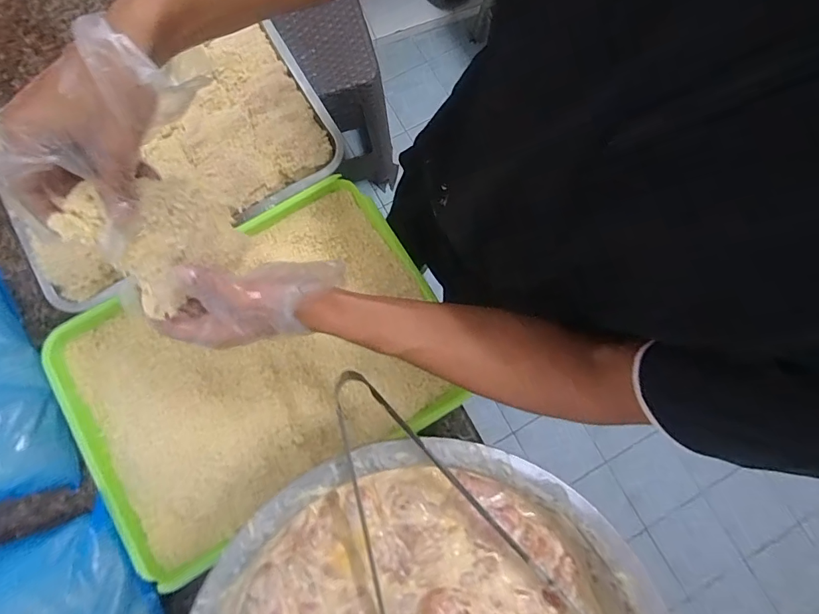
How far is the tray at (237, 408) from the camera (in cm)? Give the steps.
Edge pixels: (89, 473), (428, 287)
Actual size: about 42.8 cm
Size in the image = sqrt((428 - 89)^2 + (473 - 287)^2) = 387 px
Focal length: about 440 px
Depth = focal length * actual size / size in the image = 440 * 42.8 / 387 = 48.7 cm
